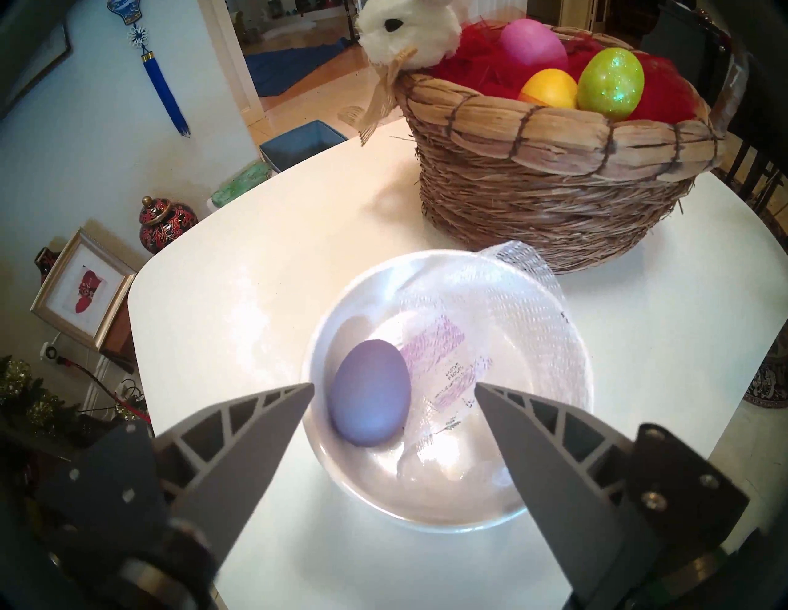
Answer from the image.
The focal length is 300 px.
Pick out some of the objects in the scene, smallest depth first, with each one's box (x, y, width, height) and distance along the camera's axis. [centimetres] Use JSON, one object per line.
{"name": "green glitter egg", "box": [577, 48, 67, 73], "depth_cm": 12.3}
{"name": "white bowl", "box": [302, 251, 291, 281], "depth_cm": 13.1}
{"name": "purple egg", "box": [328, 339, 83, 108], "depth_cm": 13.9}
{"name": "white bunny figure", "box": [356, 0, 105, 69], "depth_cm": 14.3}
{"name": "wicker basket", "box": [393, 46, 353, 226], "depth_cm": 14.7}
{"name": "yellow egg", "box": [519, 69, 59, 40], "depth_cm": 14.8}
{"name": "pink egg", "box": [500, 19, 68, 52], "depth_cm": 16.7}
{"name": "clear plastic wrapper", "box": [370, 241, 220, 238], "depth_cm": 17.7}
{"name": "red black jar", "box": [139, 196, 59, 58], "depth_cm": 89.9}
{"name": "blue bin", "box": [259, 120, 88, 52], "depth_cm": 136.9}

